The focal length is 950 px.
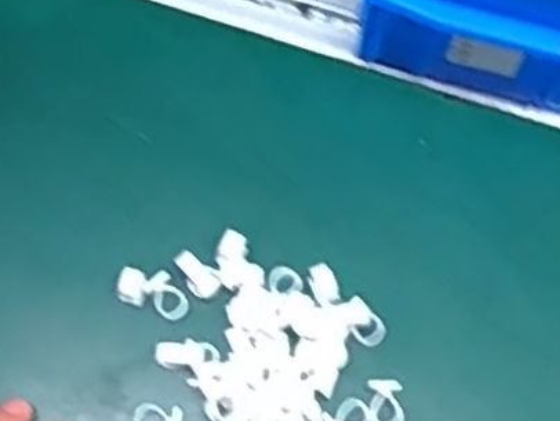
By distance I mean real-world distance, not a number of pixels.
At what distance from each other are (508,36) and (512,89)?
0.132ft

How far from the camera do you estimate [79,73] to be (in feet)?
1.529

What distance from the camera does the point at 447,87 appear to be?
0.445 metres

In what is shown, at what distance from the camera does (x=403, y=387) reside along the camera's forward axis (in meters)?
0.385

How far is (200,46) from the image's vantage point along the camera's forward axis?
1.518 feet

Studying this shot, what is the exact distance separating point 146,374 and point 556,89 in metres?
0.214

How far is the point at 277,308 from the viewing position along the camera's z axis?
38.5 cm

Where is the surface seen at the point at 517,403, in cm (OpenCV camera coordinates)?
(9.6, 7.8, 39.2)

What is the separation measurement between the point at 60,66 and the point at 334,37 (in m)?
0.135

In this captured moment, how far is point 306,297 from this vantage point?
0.390 meters

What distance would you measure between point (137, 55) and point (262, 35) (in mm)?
63

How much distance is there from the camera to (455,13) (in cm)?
38.9

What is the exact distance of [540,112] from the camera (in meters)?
0.443

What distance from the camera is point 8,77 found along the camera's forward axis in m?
0.459

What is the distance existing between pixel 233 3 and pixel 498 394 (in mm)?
219

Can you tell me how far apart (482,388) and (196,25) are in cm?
21.5

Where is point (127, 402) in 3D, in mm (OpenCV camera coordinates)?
(-61, 77, 378)

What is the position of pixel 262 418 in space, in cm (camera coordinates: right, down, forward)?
(-0.7, 8.0, 36.8)
